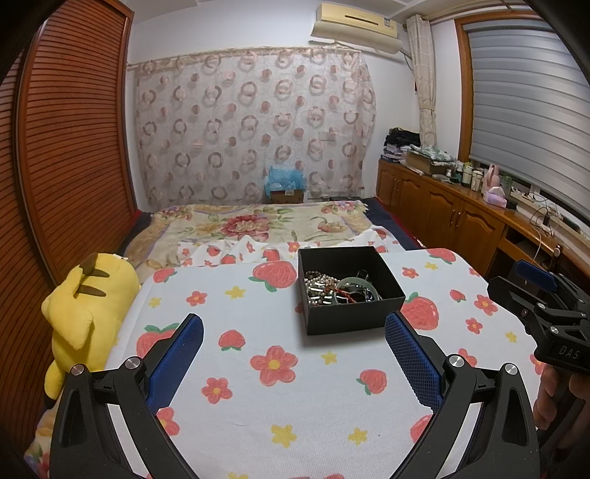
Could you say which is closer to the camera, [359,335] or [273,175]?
[359,335]

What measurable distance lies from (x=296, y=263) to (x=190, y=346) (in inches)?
13.31

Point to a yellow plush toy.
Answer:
[85,313]

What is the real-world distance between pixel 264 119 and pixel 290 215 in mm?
1104

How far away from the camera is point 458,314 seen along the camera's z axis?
0.963ft

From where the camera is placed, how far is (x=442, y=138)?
1614 mm

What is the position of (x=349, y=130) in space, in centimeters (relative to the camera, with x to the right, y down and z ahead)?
(51.7, -115.2, 190.8)

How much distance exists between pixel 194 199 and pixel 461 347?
2248mm

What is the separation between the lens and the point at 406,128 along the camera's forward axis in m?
1.946

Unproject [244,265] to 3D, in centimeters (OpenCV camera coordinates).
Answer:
(-9.4, 2.7, 41.6)

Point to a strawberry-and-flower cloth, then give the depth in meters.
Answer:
[266,387], 0.218 meters

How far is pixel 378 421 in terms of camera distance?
0.176m

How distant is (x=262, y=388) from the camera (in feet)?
0.709

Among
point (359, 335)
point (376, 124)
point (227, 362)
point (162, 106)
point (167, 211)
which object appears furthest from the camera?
point (376, 124)

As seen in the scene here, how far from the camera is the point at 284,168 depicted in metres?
2.057

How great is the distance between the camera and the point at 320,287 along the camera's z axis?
321 mm

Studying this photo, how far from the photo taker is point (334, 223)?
4.134 ft

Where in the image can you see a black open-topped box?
(350, 291)

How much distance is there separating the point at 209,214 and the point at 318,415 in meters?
1.308

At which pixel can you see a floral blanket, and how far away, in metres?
[258,225], 1.218 metres

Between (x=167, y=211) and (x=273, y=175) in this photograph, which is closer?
(x=167, y=211)
